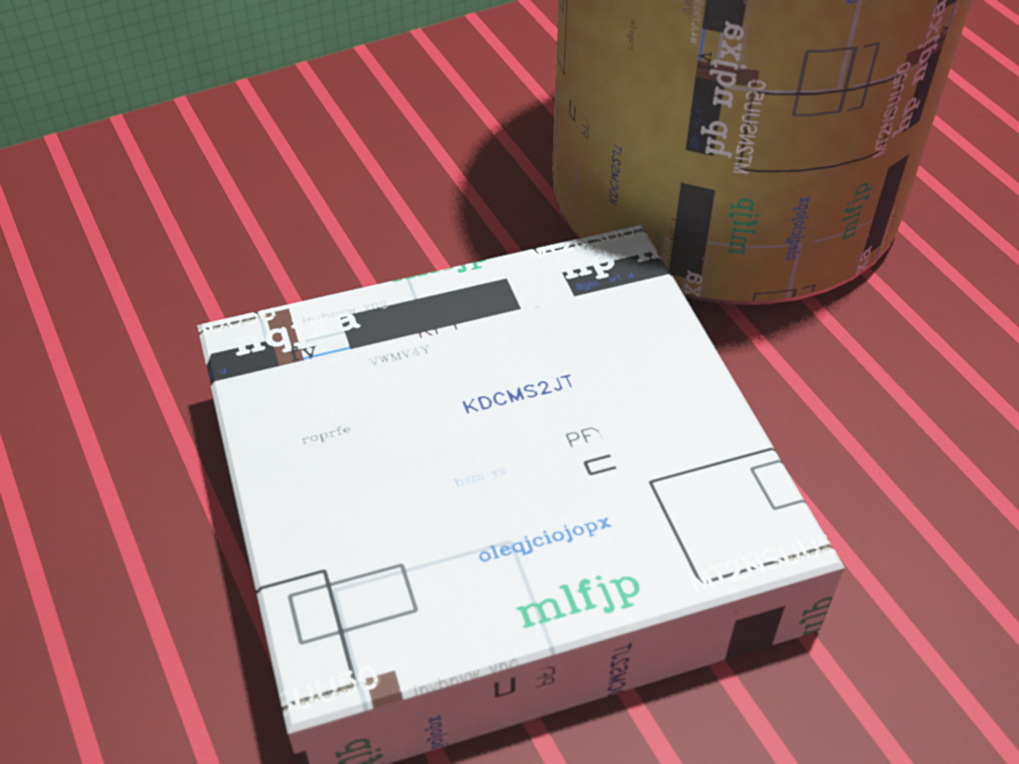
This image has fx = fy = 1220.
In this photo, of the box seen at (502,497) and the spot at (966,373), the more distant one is the spot at (966,373).
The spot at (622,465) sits 192 mm from the camera.
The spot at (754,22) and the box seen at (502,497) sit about 84 mm from each other.
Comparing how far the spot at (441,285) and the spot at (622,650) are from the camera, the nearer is the spot at (622,650).
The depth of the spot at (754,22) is 191 mm.
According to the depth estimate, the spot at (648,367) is 205 mm from the camera.
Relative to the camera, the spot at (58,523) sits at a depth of 209 mm.
